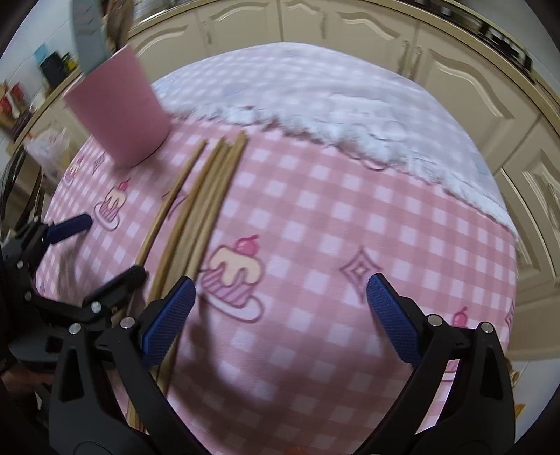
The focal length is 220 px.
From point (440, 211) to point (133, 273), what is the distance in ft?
0.727

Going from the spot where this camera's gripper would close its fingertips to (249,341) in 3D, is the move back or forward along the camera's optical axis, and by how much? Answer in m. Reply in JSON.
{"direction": "back", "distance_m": 0.022}

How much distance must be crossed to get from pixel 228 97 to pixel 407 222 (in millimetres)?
207

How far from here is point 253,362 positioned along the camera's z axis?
0.334 feet

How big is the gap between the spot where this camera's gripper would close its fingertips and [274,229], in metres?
0.029

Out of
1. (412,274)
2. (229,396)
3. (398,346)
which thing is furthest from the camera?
(412,274)

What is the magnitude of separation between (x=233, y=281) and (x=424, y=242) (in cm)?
12.7

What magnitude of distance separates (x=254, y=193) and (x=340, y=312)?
96 mm

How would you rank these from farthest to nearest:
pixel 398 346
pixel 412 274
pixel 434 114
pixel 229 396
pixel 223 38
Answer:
1. pixel 223 38
2. pixel 434 114
3. pixel 412 274
4. pixel 229 396
5. pixel 398 346

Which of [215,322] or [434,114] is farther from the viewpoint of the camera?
[434,114]

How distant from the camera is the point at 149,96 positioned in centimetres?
15.1

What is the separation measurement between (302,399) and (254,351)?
0.042 meters

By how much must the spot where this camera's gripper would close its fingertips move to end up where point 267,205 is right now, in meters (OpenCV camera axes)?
(-0.010, -0.043, 0.015)

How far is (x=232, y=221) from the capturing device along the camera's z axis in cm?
14.2

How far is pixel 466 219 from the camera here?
0.406 feet

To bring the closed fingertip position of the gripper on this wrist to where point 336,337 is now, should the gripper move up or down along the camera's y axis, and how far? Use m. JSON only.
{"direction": "down", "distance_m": 0.032}

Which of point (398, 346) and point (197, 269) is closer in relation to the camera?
point (398, 346)

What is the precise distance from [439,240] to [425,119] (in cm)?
12.9

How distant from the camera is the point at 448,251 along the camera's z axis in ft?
0.382

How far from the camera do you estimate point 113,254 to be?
0.138 meters

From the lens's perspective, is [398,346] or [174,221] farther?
[174,221]

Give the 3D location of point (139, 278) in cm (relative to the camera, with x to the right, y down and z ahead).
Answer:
(-9.8, 4.4, 12.2)

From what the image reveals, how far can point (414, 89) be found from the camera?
192 mm

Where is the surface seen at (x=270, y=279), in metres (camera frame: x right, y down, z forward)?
(-0.007, 0.038, 0.123)

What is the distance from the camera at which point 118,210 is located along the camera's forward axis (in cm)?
15.7

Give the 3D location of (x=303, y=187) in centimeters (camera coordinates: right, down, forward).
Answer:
(1.5, -2.0, 14.8)

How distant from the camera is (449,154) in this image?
0.149 m
